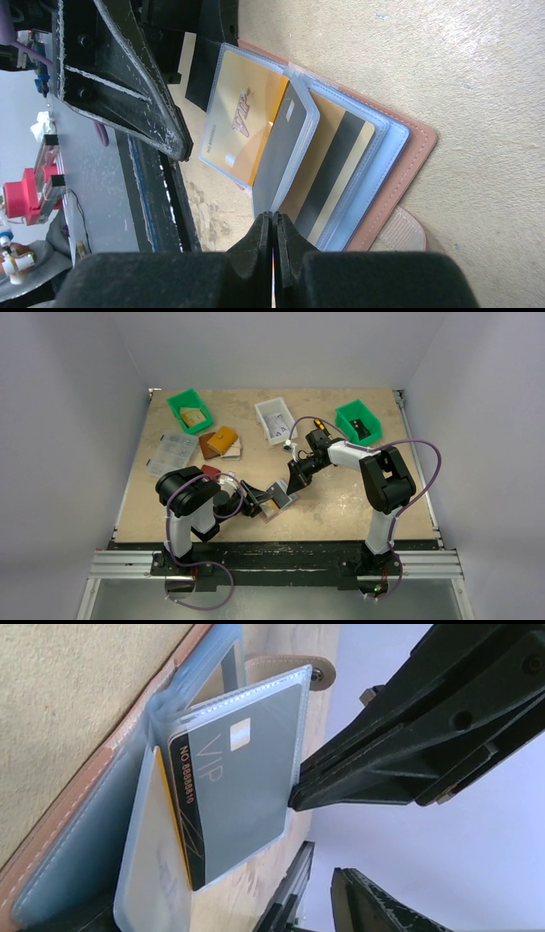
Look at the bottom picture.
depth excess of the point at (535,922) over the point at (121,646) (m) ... 0.578
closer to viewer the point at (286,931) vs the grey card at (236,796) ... grey card at (236,796)
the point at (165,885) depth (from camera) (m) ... 0.129
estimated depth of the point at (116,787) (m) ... 0.116
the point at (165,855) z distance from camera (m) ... 0.130
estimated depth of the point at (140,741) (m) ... 0.124
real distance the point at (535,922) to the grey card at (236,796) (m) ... 0.728
